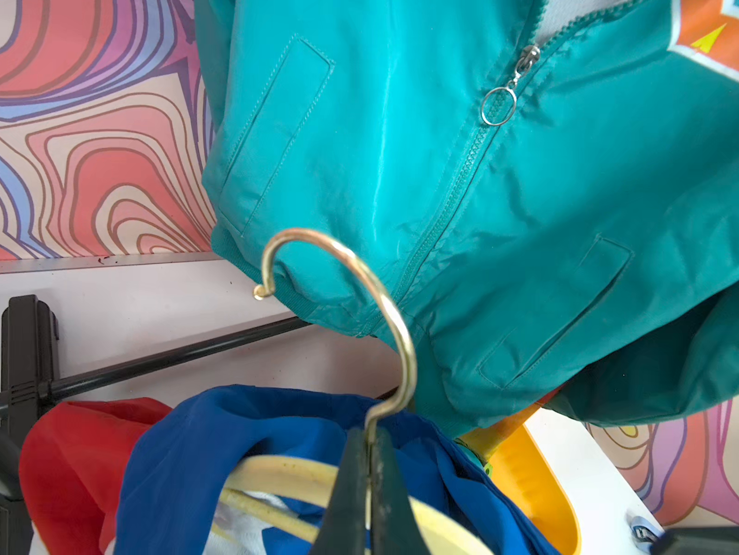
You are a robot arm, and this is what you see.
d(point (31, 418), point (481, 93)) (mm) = 455
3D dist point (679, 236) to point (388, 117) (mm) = 169
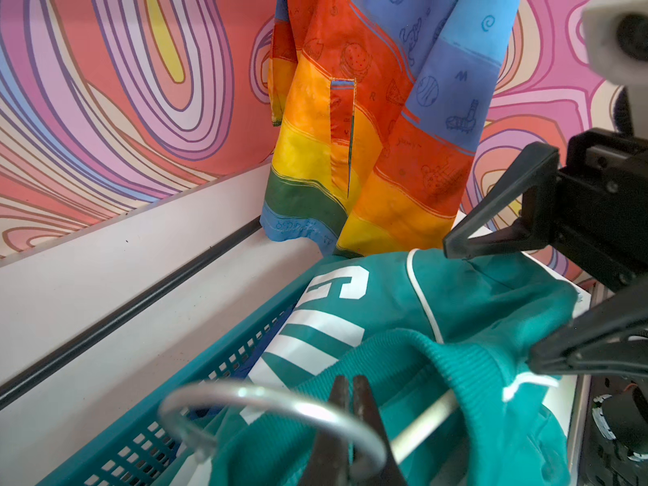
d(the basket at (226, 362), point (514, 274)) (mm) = 262
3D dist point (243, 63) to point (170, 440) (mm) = 568
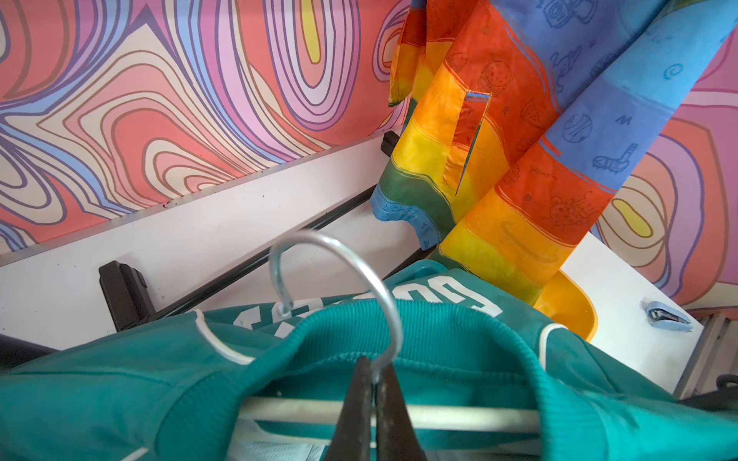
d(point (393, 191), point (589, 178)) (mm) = 223
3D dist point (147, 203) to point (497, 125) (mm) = 597
